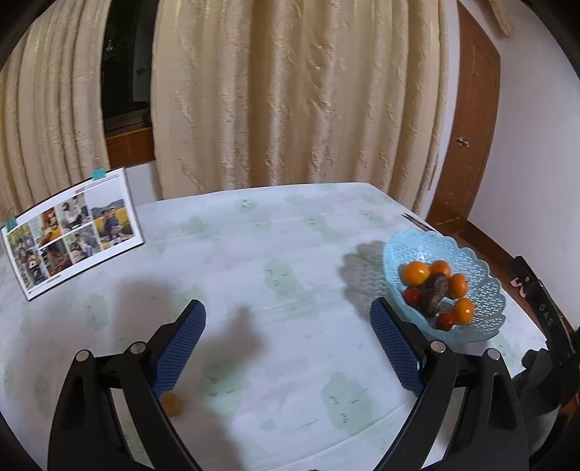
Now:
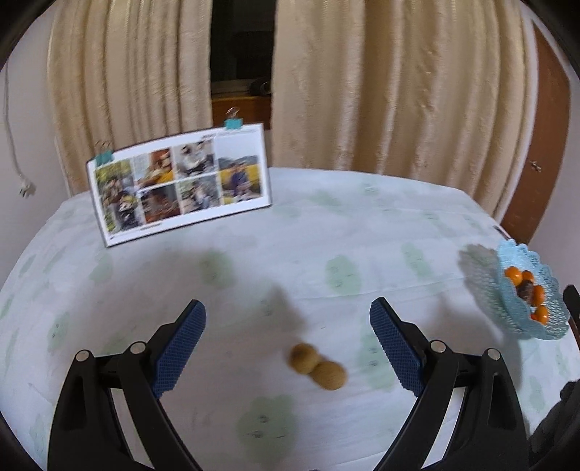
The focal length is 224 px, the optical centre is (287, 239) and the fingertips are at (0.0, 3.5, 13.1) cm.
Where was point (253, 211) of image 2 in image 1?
[128, 251]
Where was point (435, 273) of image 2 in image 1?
[303, 288]
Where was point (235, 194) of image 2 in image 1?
[110, 239]
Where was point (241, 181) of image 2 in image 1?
[113, 225]
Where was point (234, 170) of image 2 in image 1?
[106, 216]
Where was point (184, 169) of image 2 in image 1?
[67, 224]
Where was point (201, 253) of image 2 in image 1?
[85, 299]
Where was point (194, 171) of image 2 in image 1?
[74, 225]
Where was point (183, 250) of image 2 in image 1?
[74, 298]
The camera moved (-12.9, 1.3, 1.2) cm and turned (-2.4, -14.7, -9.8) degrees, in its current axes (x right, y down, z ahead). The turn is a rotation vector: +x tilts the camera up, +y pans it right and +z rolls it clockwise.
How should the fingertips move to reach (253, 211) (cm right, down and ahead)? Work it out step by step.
In image 1: (128, 251)
Lens distortion: too large to triangulate
Depth by eye ≈ 36.6 cm
Right of the camera = (x − centre x) × depth / focal length = (253 − 287) × 36.6 / 224 = -5.6 cm
Down from the camera = (y − centre y) × depth / focal length = (211 − 239) × 36.6 / 224 = -4.6 cm
Offset = (right, down, depth) − fingertips = (-5.6, -4.6, 36.6) − (0.0, 3.5, 13.1) = (-5.6, -8.1, 23.5) cm
Between the fingers? no
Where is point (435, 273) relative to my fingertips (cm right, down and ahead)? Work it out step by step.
In image 1: (303, 288)
Lens distortion: too large to triangulate
Depth by eye ≈ 26.7 cm
Right of the camera ≈ 21.2 cm
Down from the camera ≈ 4.9 cm
Offset = (right, down, depth) − fingertips = (21.2, 4.9, 26.7) − (0.0, 3.5, 13.1) = (21.2, 1.4, 13.6) cm
Between the fingers? no
